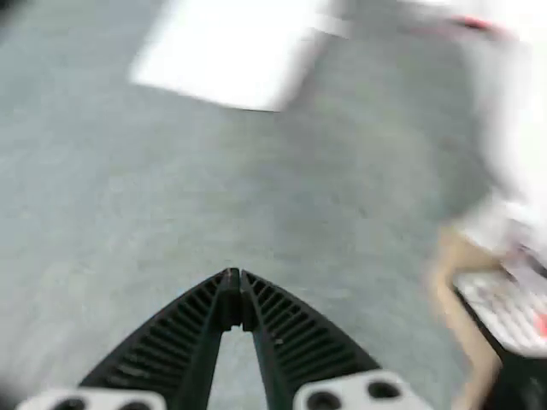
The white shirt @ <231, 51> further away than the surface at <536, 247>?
Yep
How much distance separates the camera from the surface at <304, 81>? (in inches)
The surface at <304, 81> is at a depth of 13.6 inches.
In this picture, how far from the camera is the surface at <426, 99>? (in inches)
Relative to the camera, the surface at <426, 99> sits at a depth of 12.6 inches.
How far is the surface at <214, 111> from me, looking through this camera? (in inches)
From the viewpoint of this photo, the surface at <214, 111> is 14.0 inches away.
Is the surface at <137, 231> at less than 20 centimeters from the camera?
Nope
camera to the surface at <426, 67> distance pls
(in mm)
From the lens, the surface at <426, 67> is about 327 millimeters away.
